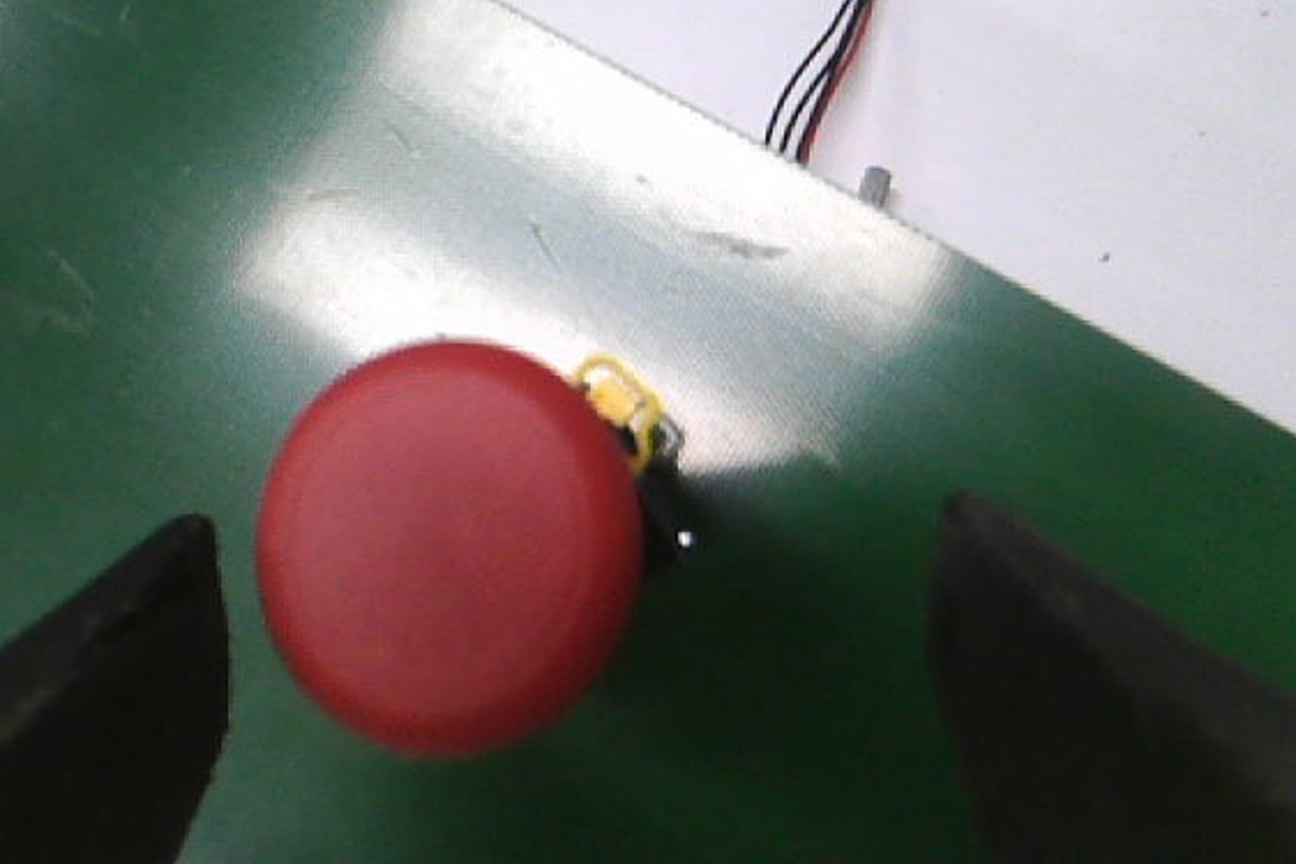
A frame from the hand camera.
(1) What's the red button's width? Use centimetres. Just the number.
Solution: 3
(2) Say the depth of the red button. Use centimetres. Just the number.
Solution: 10
